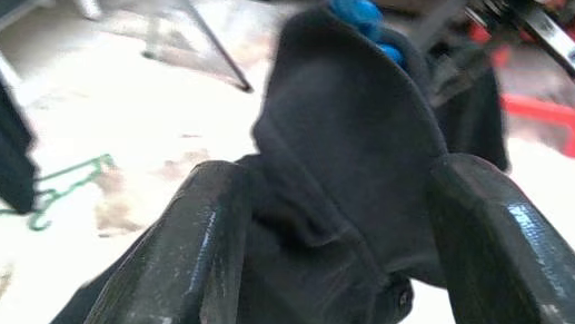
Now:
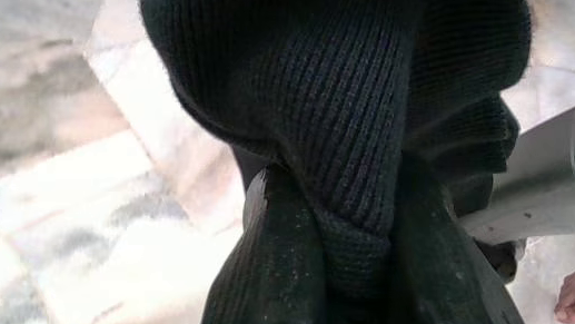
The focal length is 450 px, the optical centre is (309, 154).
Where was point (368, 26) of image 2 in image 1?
moved
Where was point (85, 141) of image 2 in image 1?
hidden
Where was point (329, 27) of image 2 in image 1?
moved
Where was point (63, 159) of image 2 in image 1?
hidden
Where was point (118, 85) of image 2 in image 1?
hidden
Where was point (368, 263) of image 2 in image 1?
moved
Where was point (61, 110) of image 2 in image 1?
hidden
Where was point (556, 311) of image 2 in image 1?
out of view
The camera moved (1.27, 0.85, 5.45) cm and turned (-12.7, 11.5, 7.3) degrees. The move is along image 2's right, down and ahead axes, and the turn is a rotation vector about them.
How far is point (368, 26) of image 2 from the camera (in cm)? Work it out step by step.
Same point in image 1: it moved, so can't triangulate
Estimated depth ≈ 6.4 cm
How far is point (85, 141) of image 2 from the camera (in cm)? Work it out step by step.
Same point in image 1: hidden, so can't triangulate
Estimated depth ≈ 90.5 cm
